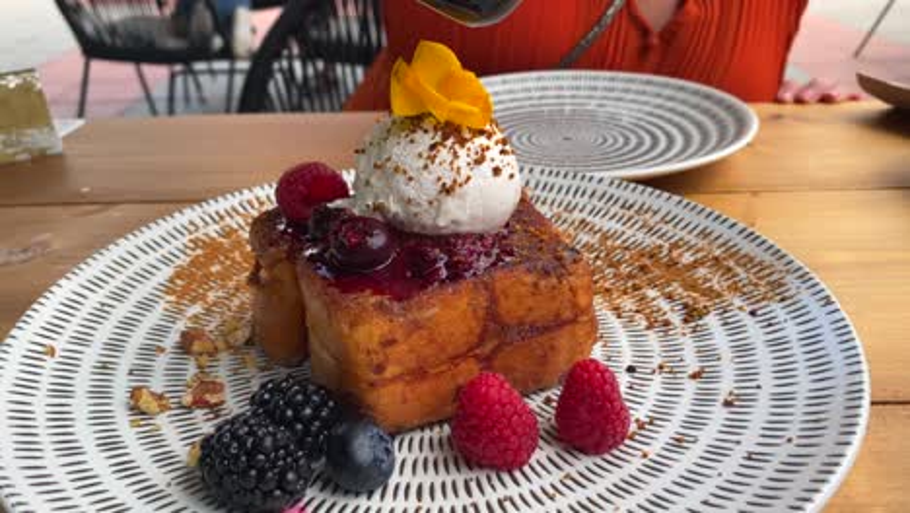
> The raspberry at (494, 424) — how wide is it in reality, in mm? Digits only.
22
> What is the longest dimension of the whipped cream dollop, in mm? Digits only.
47
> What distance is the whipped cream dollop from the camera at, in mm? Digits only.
371
